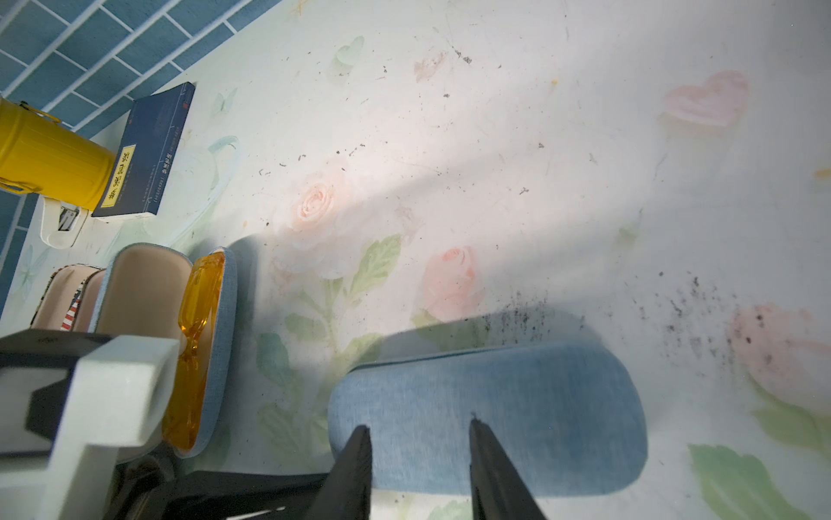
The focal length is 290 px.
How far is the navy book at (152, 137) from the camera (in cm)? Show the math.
Physical span ≈ 19.1 cm
Edge pixels: (122, 218), (170, 89)
Apparent span = √((170 − 122)² + (218 − 89)²) = 138 px
Depth = focal length × physical span ÷ apparent span = 290 × 19.1 ÷ 138 = 40.1 cm
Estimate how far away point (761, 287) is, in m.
0.14
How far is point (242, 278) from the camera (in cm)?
28.4
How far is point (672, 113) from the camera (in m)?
0.18
